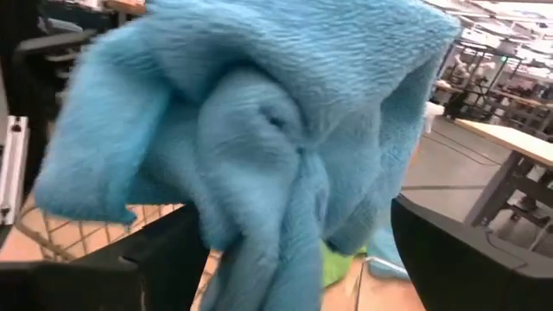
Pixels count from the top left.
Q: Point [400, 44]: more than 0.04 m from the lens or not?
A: yes
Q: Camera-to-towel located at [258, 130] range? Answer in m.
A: 0.083 m
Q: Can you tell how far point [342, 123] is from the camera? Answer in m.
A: 0.095 m
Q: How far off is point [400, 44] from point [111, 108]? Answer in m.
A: 0.091 m
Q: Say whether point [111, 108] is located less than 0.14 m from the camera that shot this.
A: yes
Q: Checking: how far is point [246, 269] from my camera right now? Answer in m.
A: 0.086 m
